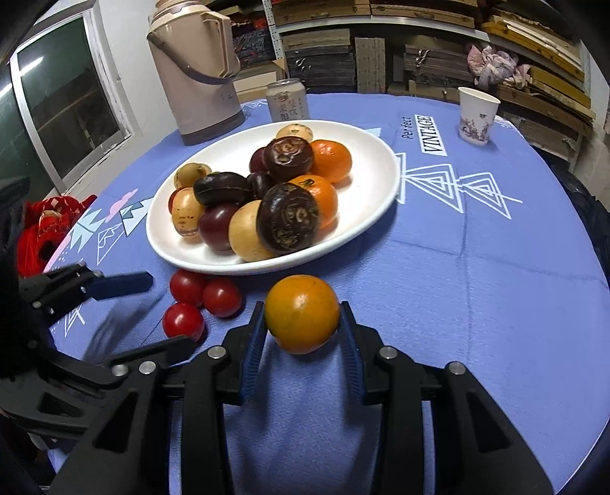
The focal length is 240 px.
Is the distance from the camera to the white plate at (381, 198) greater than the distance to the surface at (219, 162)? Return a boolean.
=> False
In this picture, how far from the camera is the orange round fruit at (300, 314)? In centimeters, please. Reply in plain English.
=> The orange round fruit at (300, 314) has a depth from the camera of 9.8 cm.
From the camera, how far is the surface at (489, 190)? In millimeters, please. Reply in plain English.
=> From the lens, the surface at (489, 190) is about 193 mm away.
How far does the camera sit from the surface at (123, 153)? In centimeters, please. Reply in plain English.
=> From the viewpoint of this photo, the surface at (123, 153) is 99.6 cm away.
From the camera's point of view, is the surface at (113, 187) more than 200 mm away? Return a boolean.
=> True
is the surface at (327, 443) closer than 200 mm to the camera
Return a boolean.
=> True
